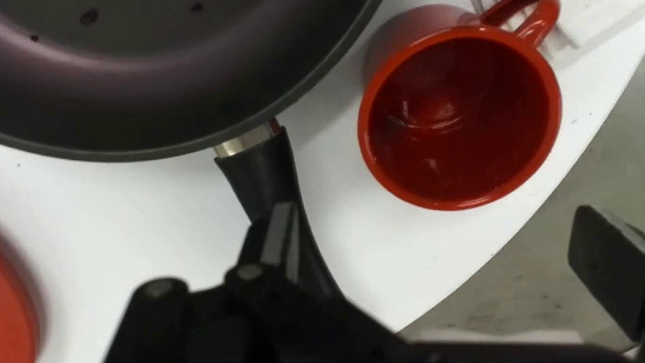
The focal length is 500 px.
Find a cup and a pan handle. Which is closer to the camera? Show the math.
Cup: pixel (461, 111), depth ≈ 30.1 cm
Pan handle: pixel (254, 160), depth ≈ 26.2 cm
Depths: 26.2 < 30.1
Closer to the camera: pan handle
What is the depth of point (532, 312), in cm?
140.6
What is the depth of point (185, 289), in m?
0.110
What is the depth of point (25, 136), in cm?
25.4
